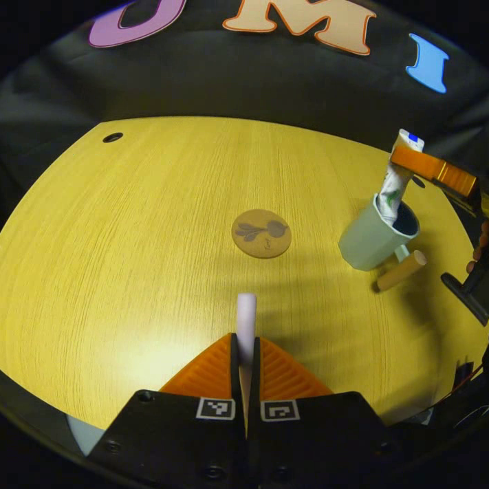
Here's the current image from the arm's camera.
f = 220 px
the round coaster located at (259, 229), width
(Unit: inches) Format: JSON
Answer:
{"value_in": 3.4}
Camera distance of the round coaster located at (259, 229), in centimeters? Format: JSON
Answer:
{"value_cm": 31.1}
